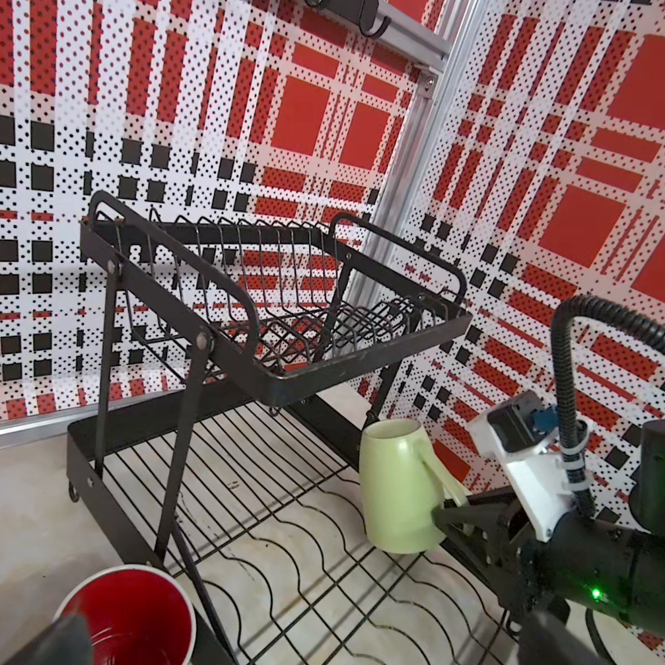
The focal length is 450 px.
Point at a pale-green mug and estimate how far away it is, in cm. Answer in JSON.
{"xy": [405, 478], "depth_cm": 41.5}
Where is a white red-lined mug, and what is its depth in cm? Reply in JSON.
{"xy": [128, 621], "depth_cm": 31.8}
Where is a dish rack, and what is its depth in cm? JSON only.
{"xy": [352, 651], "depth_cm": 38.4}
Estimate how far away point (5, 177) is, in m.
0.391
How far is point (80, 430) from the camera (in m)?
0.408
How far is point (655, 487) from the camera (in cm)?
27.1
